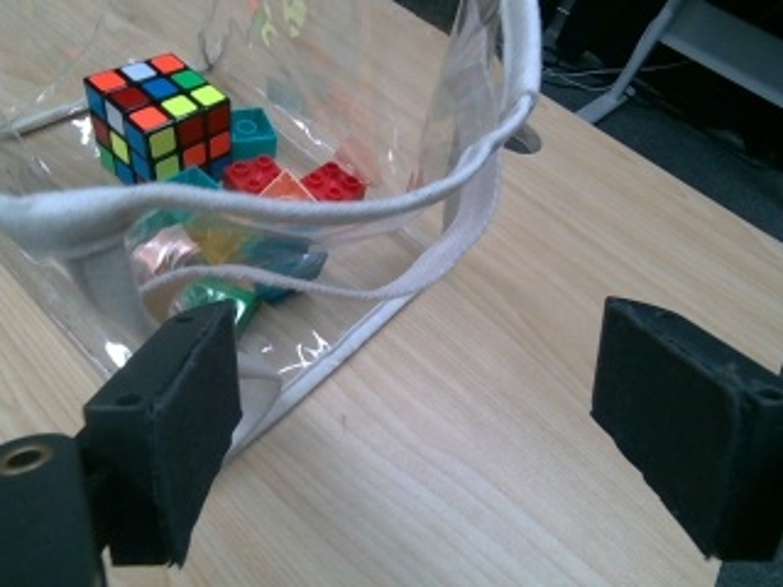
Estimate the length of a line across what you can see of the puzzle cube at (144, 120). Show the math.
Real size ~ 7.8 cm
Opposite edges: (93, 128), (228, 109)
Size in pixels = sqrt((228 - 93)**2 + (128 - 109)**2) = 136 px
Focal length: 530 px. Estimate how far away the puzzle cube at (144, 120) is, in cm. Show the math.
Distance = focal length * real size / size in pixels = 530 * 7.8 / 136 = 30.4 cm
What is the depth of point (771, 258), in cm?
42.6
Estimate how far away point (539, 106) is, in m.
0.49
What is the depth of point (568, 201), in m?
0.41
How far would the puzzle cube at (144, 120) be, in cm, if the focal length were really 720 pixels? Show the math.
Distance = focal length * real size / size in pixels = 720 * 7.8 / 136 = 41.3 cm
